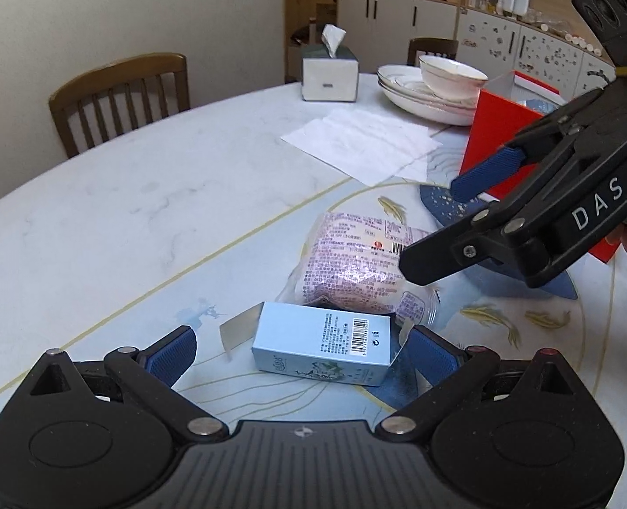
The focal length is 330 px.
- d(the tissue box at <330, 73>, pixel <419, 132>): 16.5 centimeters
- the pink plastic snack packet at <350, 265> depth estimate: 18.6 centimeters
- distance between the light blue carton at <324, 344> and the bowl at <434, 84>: 43.5 centimeters
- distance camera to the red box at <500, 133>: 27.5 centimeters
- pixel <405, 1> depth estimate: 168.3 centimeters
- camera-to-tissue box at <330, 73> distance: 45.2 centimeters
